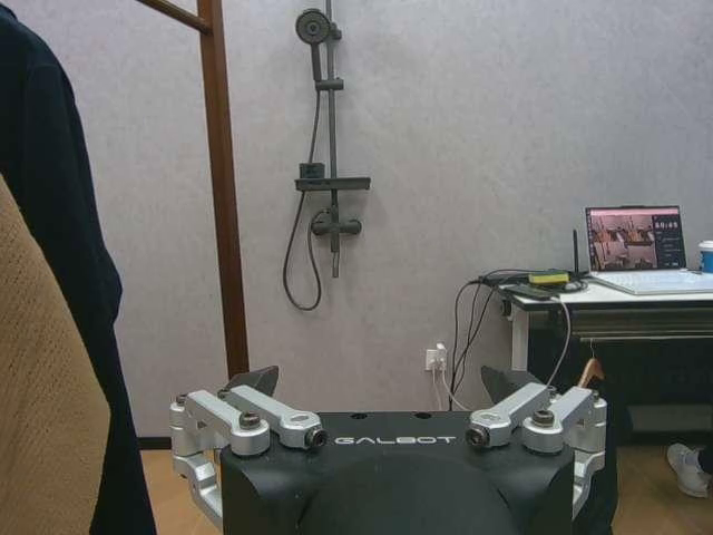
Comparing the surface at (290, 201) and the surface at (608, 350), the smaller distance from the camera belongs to the surface at (608, 350).
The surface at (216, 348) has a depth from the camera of 5.9 ft.
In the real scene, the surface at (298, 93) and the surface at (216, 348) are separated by 3.5 ft, point to point.
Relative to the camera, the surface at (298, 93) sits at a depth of 5.4 ft.
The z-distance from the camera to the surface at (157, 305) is 5.9 ft.
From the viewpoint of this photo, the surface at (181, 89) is 5.5 ft away.
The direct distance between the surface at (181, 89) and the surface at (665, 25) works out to 5.9 ft.
